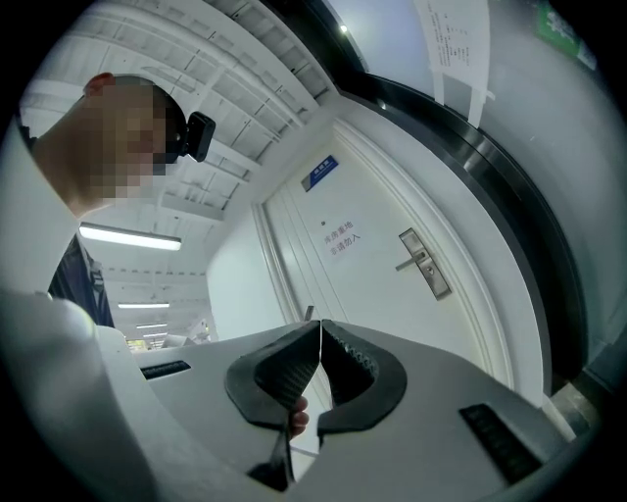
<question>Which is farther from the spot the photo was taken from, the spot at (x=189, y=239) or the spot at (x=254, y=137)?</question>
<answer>spot at (x=189, y=239)</answer>
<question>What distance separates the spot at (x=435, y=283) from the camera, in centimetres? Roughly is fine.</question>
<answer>50</answer>
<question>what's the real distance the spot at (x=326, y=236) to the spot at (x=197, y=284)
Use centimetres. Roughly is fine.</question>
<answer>318</answer>
